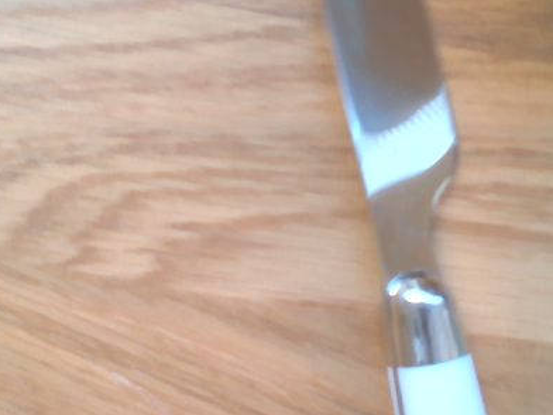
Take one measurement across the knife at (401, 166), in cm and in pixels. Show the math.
Real size ≈ 1.8 cm
Endpoints: (362, 174), (456, 156)
Size in the image = √((456 − 362)² + (174 − 156)²) = 96 px
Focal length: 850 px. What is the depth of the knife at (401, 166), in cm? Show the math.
Depth = focal length × real size / size in the image = 850 × 1.8 / 96 = 15.9 cm
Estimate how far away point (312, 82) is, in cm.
15.8
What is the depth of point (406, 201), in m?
0.16
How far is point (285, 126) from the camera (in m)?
0.16
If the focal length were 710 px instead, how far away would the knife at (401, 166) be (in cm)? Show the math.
Depth = focal length × real size / size in the image = 710 × 1.8 / 96 = 13.3 cm
